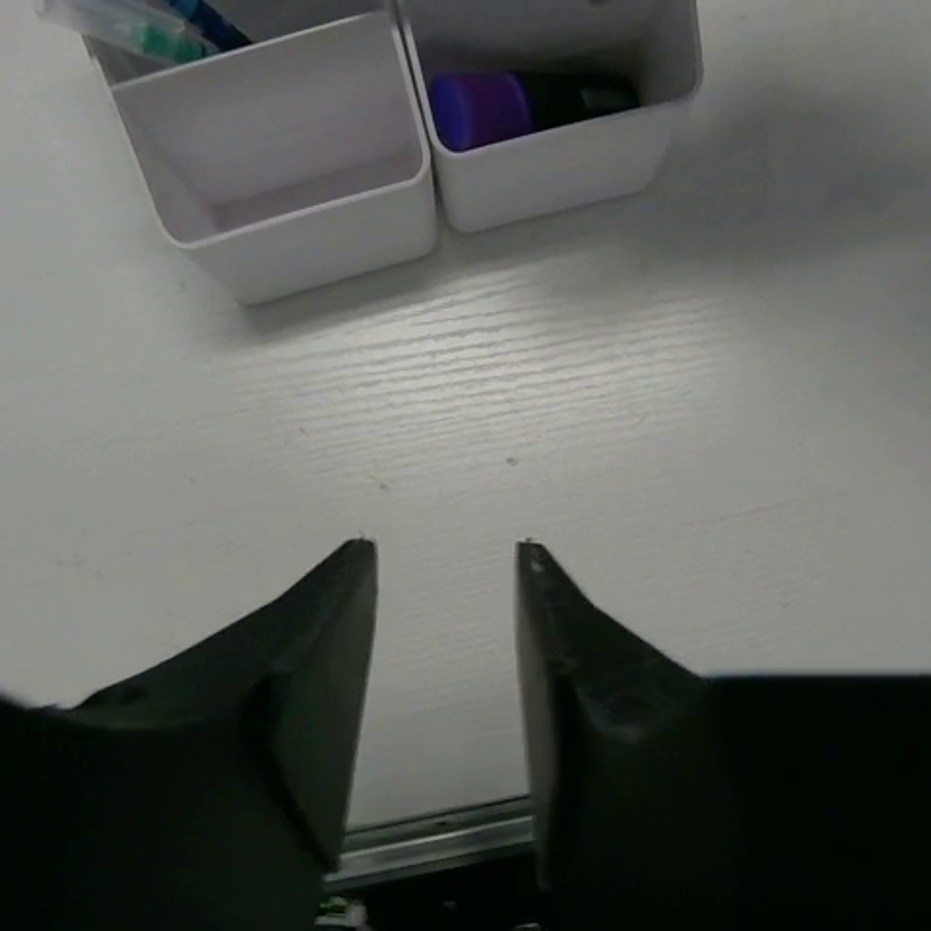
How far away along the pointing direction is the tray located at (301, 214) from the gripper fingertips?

14.7 centimetres or so.

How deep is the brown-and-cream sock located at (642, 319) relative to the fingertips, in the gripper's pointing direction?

I can't spot any brown-and-cream sock.

